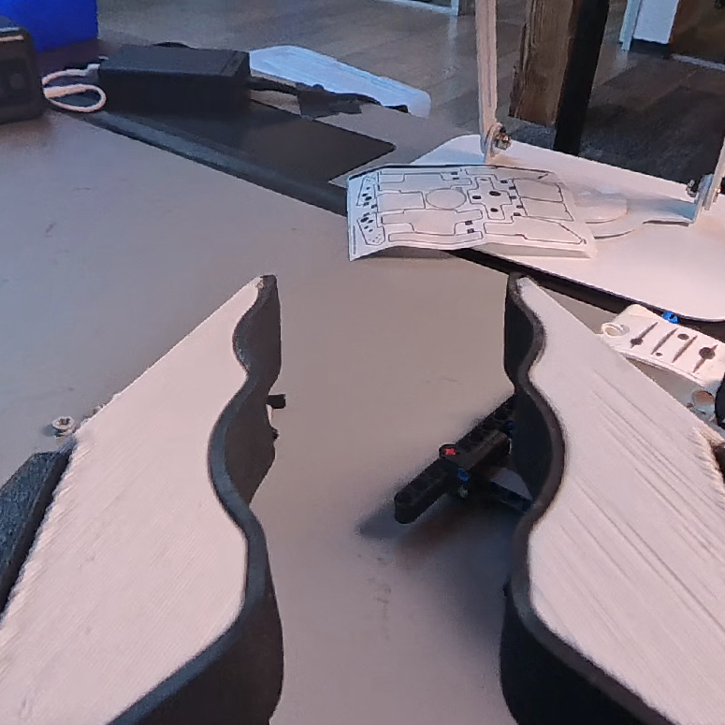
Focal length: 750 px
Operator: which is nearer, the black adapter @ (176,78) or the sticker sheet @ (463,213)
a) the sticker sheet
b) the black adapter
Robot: a
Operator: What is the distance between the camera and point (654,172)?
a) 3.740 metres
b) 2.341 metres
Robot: b
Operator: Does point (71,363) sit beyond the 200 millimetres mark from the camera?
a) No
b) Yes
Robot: b
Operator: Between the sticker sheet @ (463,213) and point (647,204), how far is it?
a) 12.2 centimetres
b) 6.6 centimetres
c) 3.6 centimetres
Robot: a
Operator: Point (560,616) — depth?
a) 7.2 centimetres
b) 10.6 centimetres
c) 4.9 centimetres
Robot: a
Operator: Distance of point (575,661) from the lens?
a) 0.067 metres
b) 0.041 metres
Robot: a
